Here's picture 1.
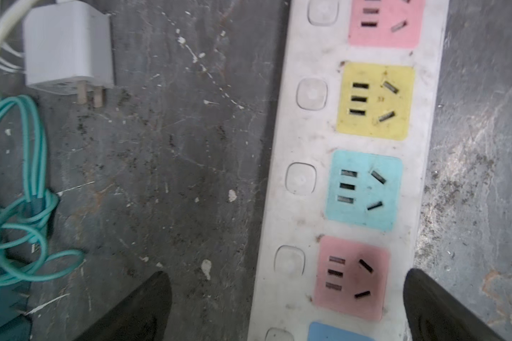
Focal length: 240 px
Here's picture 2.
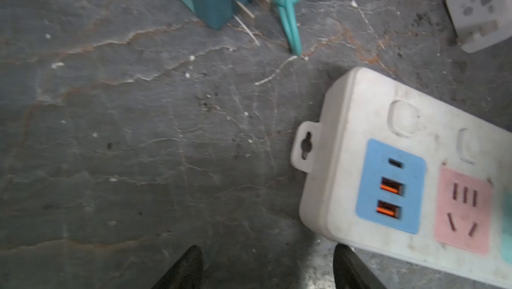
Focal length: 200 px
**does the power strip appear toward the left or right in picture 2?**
right

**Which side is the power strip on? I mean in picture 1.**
right

